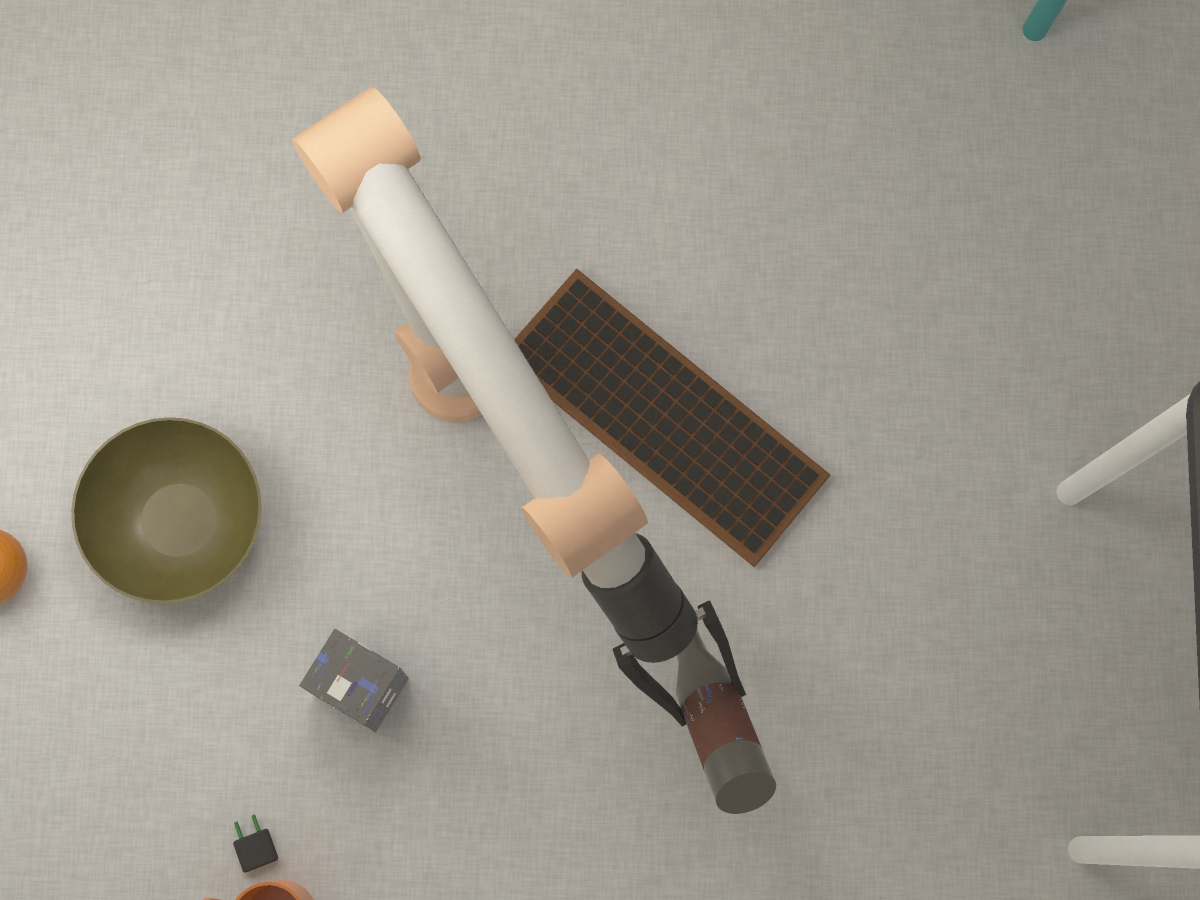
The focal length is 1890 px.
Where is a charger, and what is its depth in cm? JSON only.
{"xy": [254, 848], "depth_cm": 193.7}
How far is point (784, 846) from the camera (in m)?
1.968
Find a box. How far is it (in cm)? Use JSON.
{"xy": [354, 680], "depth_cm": 186.4}
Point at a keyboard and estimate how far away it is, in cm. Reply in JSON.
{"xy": [668, 418], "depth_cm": 204.2}
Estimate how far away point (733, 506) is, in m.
2.021
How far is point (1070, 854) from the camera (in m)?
1.970
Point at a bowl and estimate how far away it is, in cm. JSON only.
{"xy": [166, 510], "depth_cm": 201.4}
